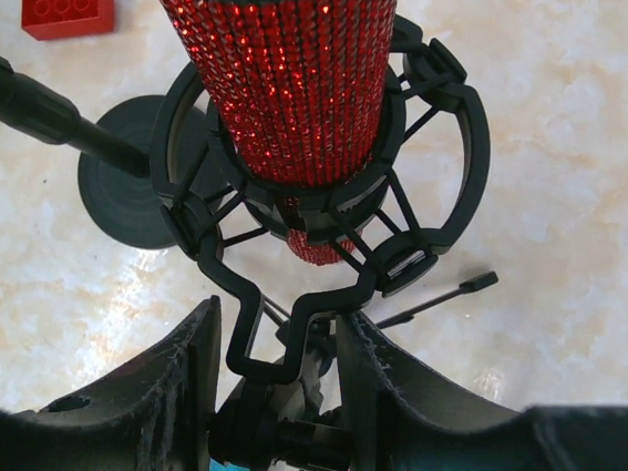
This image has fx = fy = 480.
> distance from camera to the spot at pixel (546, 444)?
3.3 centimeters.
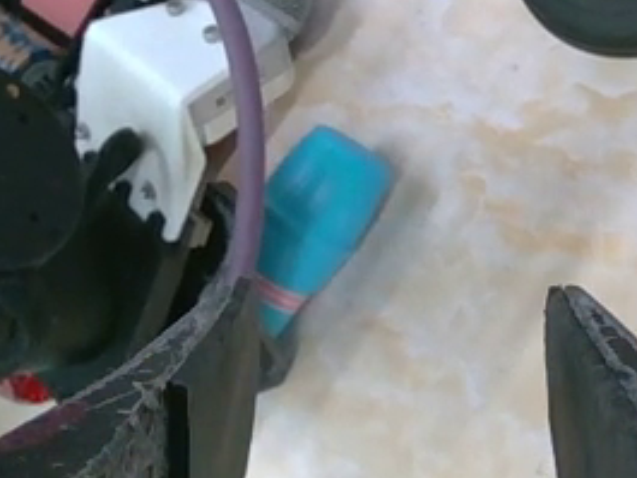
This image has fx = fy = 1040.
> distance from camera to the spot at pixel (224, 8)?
31.2 centimeters.
